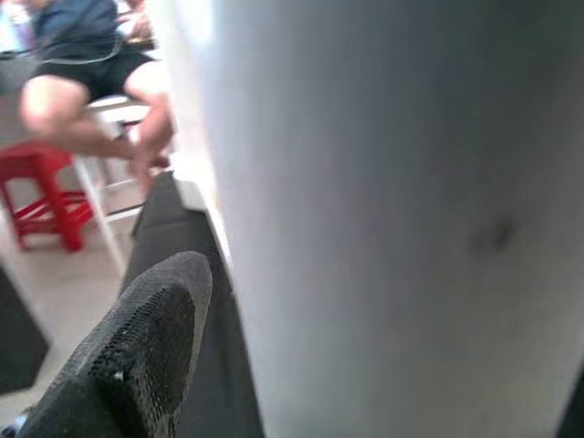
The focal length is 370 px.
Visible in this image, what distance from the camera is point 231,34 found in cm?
5.8

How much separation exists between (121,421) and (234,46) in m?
0.063

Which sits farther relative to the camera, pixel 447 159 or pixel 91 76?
pixel 91 76

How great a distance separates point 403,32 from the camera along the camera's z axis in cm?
4.0

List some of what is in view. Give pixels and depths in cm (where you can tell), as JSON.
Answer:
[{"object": "seated person", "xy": [91, 73], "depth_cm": 94.7}, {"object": "red stool", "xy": [40, 196]}]

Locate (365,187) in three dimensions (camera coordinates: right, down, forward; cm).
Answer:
(1.0, -0.4, 4.8)

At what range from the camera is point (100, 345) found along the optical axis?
62 millimetres

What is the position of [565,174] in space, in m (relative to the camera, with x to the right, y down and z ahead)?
(0.033, -0.005, 0.045)

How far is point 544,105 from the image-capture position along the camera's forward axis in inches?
1.52

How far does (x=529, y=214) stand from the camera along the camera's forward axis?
47mm

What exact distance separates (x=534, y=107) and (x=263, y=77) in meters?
0.043

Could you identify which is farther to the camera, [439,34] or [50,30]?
[50,30]

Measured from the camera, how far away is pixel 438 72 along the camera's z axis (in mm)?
41

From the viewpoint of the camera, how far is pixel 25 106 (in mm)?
890

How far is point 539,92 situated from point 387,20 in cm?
1.8

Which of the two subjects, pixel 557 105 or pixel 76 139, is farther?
pixel 76 139

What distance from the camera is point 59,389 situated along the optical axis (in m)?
0.063
